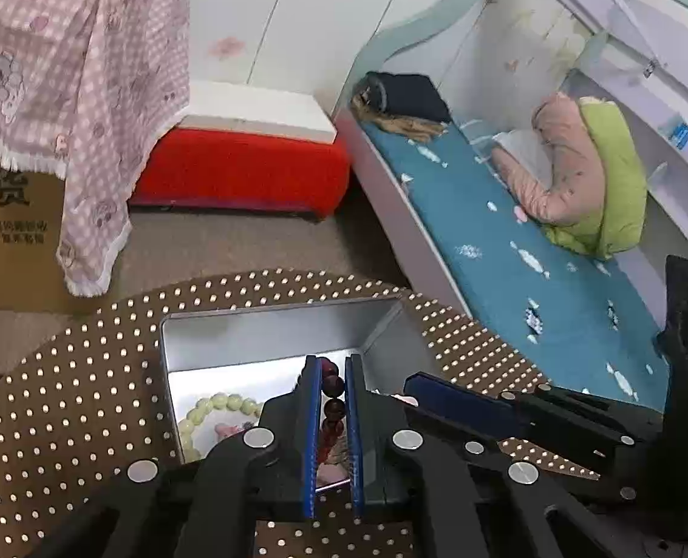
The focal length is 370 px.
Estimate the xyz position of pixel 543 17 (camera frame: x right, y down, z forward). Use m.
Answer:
(0.947, -1.219, 1.252)

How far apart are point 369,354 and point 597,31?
217.5 centimetres

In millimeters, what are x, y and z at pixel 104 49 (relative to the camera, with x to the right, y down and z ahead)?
(-365, -350, 405)

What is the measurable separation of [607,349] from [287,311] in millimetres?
1174

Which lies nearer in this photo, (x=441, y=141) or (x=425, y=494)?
(x=425, y=494)

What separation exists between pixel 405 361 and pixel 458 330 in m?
0.121

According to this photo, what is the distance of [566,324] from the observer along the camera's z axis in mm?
951

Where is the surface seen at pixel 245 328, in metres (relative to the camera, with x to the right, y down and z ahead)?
(-0.052, 0.026, 0.194)

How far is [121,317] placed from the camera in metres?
0.218

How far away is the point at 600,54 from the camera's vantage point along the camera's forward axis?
1399mm

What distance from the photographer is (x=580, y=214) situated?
1185 mm

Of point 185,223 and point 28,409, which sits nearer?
point 28,409

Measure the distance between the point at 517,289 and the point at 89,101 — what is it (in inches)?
41.33

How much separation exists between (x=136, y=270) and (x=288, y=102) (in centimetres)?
79.3

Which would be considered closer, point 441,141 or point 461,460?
point 461,460

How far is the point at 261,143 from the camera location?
3.609 ft

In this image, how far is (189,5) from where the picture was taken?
0.933 m

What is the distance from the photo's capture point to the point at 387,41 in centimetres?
124.5

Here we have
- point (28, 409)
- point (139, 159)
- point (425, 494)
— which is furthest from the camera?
point (139, 159)

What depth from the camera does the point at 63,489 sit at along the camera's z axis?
13.7 cm

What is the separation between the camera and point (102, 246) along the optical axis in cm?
57.6

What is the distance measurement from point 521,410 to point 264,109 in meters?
1.230

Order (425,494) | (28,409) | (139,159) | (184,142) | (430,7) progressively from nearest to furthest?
(425,494), (28,409), (139,159), (184,142), (430,7)
